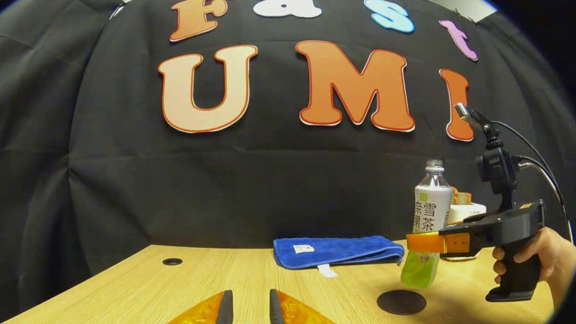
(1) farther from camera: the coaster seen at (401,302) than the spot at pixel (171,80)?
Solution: No
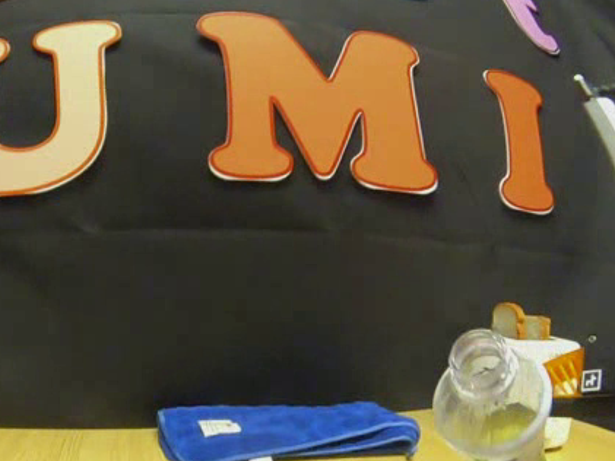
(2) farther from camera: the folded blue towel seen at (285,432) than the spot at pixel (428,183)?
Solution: No
